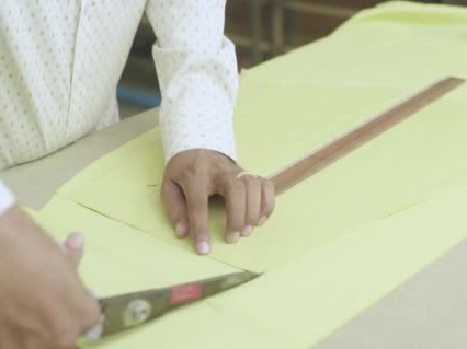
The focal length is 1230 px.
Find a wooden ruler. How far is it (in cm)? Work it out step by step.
Pixel: (361, 135)
Endpoints: (275, 185), (457, 78)
Apparent size = sqrt((457 - 275)**2 + (185 - 78)**2) = 211 px
True size ~ 25.7 cm
Depth = focal length * true size / apparent size = 1230 * 25.7 / 211 = 149.8 cm
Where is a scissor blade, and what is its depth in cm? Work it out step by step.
Pixel: (162, 301)
Endpoints: (103, 318), (259, 274)
Apparent size = sqrt((259 - 103)**2 + (318 - 274)**2) = 162 px
True size ~ 15.0 cm
Depth = focal length * true size / apparent size = 1230 * 15.0 / 162 = 113.9 cm
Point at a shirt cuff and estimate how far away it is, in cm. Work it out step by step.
Pixel: (197, 129)
Endpoints: (161, 126), (234, 134)
Apparent size = sqrt((234 - 161)**2 + (134 - 126)**2) = 73 px
True size ~ 8.4 cm
Depth = focal length * true size / apparent size = 1230 * 8.4 / 73 = 141.5 cm
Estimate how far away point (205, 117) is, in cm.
143.0
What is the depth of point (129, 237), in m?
1.28
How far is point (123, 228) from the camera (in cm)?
130.0
